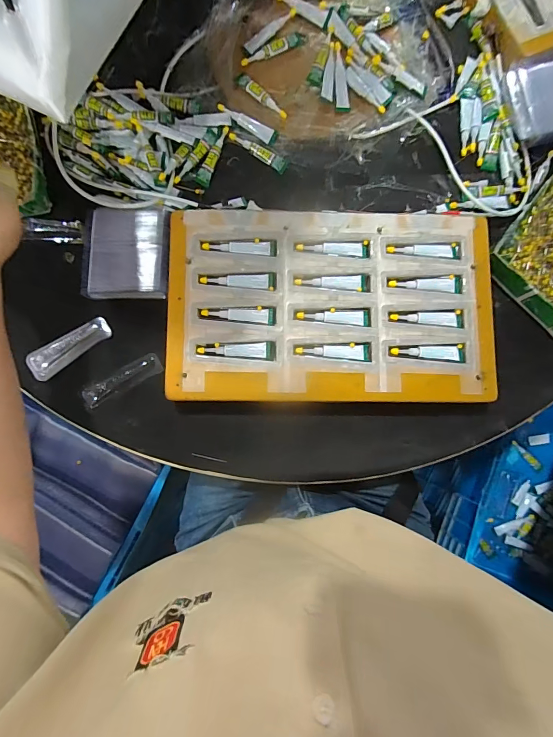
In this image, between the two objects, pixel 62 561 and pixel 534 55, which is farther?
pixel 62 561

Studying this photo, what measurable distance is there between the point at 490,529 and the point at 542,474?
15.2 cm

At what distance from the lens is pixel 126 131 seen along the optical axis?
45.8cm

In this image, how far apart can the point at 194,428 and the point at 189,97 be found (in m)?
0.431

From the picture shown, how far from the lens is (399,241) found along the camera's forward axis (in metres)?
0.434

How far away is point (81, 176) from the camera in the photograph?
448mm

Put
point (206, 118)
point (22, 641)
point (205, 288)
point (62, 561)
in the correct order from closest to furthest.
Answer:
point (22, 641)
point (205, 288)
point (206, 118)
point (62, 561)

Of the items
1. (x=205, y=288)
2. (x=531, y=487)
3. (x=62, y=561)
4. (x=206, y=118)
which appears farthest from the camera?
(x=531, y=487)

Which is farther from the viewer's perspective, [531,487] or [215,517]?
[531,487]

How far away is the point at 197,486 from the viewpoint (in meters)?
0.521

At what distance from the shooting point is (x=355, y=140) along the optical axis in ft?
1.584

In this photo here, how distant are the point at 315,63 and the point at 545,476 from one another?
2.721 feet

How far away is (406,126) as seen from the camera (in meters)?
0.486

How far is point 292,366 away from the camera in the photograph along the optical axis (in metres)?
0.413

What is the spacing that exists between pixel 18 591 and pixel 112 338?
28.5cm

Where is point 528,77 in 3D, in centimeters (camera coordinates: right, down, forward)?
(33.4, -38.6, 48.1)

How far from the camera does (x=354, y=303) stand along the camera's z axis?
1.394 ft

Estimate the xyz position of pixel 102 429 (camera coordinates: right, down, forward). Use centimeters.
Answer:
(-21.0, 7.4, 43.7)

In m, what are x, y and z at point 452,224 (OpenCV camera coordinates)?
(0.213, -0.175, 0.438)

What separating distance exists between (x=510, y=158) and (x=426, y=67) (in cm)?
17.2

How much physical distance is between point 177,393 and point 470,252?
38.4 cm

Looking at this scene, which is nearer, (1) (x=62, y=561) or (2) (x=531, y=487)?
(1) (x=62, y=561)

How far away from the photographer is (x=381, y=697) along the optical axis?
0.171 m
